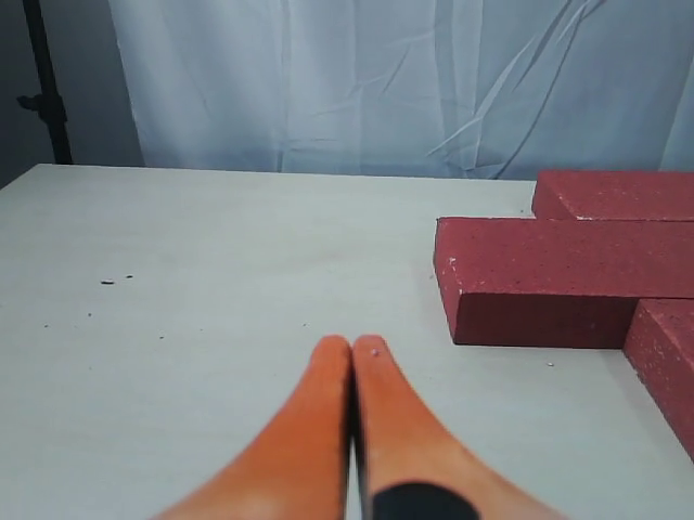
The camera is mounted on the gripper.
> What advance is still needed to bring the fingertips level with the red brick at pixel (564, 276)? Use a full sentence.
The forward distance from the fingertips along the approach axis to the red brick at pixel (564, 276) is 26.6 cm.
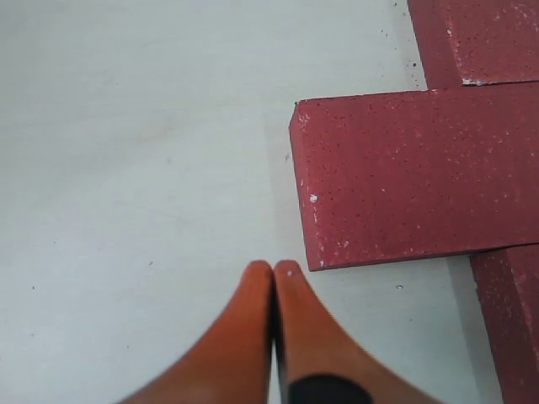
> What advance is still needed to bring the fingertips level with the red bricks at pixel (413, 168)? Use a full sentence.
The forward distance from the fingertips along the approach axis to the red bricks at pixel (413, 168) is 17.4 cm.
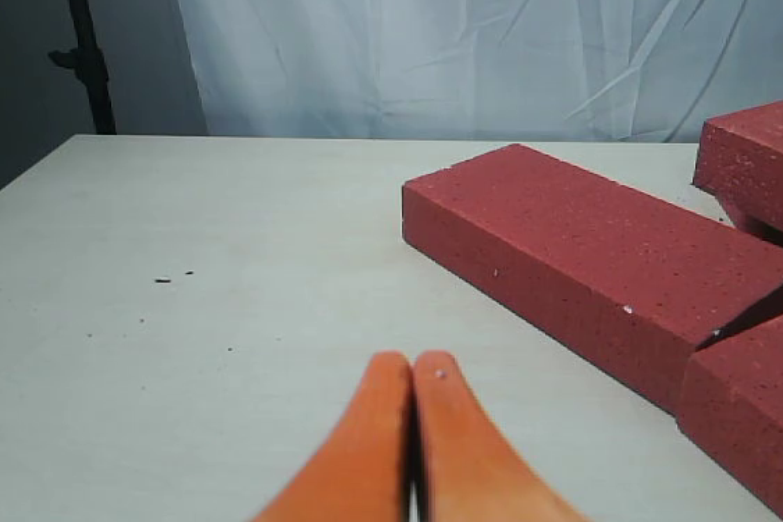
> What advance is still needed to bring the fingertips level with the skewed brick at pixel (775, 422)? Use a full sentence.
The forward distance from the fingertips along the approach axis to the skewed brick at pixel (775, 422) is 15.0 cm.
